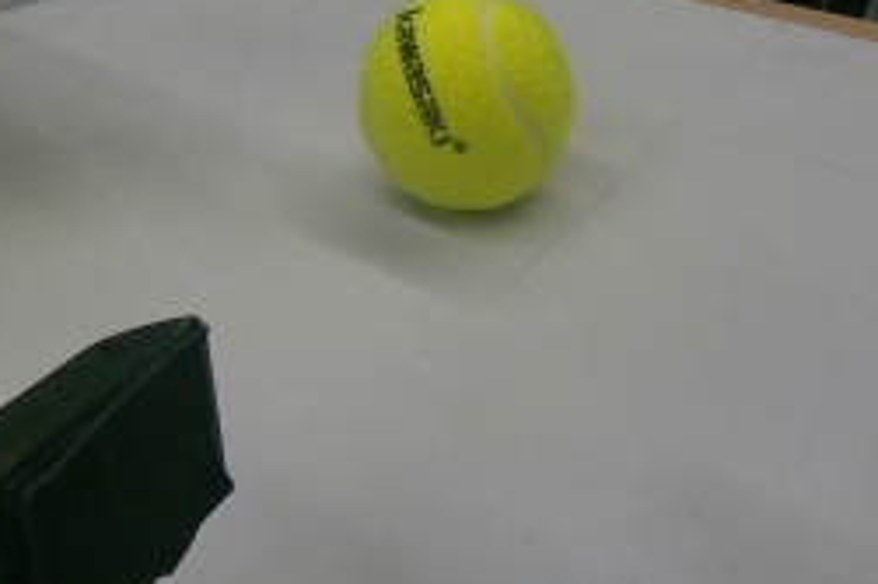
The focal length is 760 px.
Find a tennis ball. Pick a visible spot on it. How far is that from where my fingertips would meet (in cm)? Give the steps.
Where the fingertips would meet: at (587, 365), depth ≈ 11.2 cm
Tennis ball: at (470, 82), depth ≈ 20.1 cm
Ahead = object depth − fingertip depth = 20.1 − 11.2 = 8.9 cm
Right of the fingertips ≈ -2.4 cm
Down from the fingertips ≈ -7.0 cm
Straight-line distance = √(ahead² + right² + down²) = √(8.9² + (-2.4)² + (-7.0)²) = 11.6 cm
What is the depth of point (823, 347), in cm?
20.4
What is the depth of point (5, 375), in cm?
18.3
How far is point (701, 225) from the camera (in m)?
0.247
